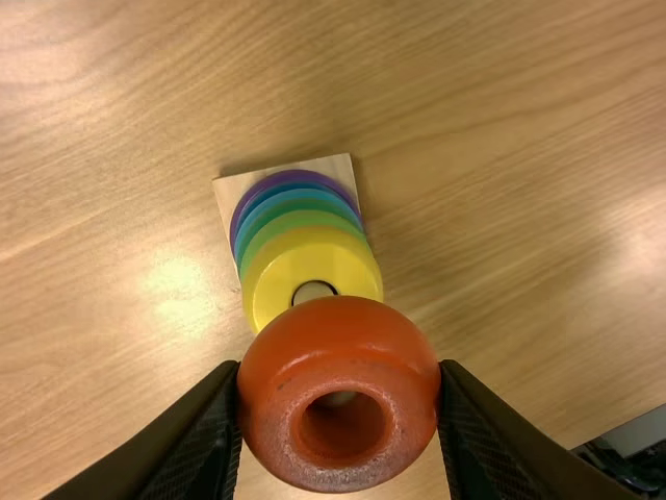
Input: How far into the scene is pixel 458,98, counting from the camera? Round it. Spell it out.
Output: ten inches
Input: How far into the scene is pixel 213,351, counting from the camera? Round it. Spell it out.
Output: eleven inches
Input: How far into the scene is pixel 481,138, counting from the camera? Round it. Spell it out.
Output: eleven inches
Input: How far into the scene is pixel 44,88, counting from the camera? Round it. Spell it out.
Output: nine inches
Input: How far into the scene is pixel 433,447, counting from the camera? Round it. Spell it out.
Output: thirteen inches
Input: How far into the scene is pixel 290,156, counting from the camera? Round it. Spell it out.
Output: ten inches
